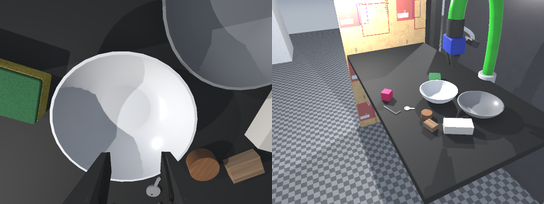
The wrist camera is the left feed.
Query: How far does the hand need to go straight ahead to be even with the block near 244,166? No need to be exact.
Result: 133mm
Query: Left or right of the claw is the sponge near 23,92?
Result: left
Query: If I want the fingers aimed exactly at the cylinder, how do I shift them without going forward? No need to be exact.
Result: 96mm to the right, 125mm down
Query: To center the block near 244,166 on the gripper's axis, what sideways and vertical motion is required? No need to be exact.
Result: 157mm to the right, 129mm down
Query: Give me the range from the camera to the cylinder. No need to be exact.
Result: 268mm
